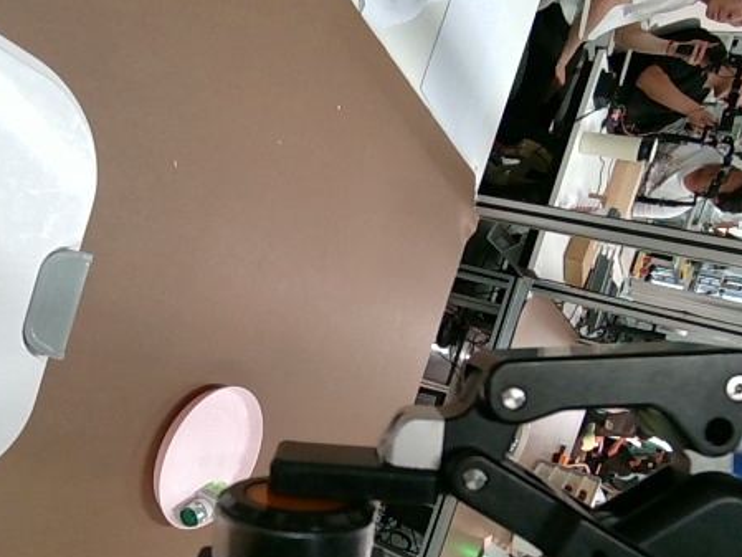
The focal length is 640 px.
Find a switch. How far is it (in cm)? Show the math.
Position in the image: (291, 541)
Opposite edges: (214, 522), (370, 556)
Size in the image = sqrt((370 - 214)^2 + (556 - 522)^2) = 160 px
Real size ≈ 3.5 cm
Distance = focal length * real size / size in the image = 640 * 3.5 / 160 = 14.0 cm
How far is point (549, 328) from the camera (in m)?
2.161
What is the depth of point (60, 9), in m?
0.465
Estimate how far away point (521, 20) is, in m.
1.217
